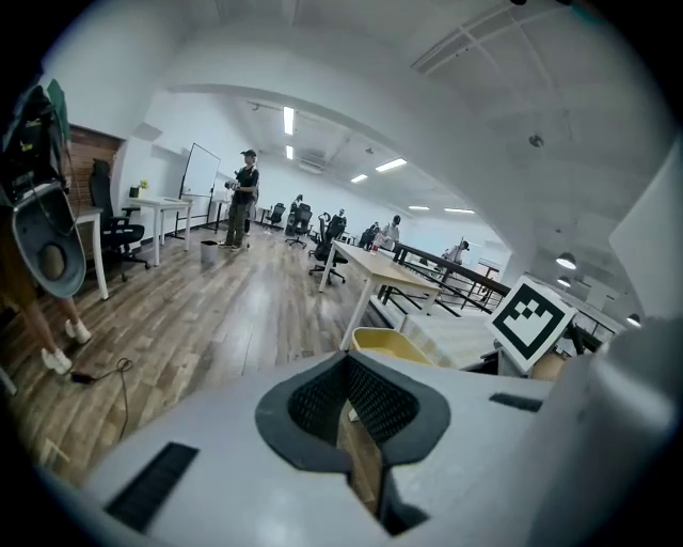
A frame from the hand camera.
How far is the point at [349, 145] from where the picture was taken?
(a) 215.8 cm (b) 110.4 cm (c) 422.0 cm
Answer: c
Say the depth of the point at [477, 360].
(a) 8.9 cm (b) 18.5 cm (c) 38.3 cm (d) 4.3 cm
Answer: c
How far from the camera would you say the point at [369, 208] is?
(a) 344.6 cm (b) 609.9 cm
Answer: b
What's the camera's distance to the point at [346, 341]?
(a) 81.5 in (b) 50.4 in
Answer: b
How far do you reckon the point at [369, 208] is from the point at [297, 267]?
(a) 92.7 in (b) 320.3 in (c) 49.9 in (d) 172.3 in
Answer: d
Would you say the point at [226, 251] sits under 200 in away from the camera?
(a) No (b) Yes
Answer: b
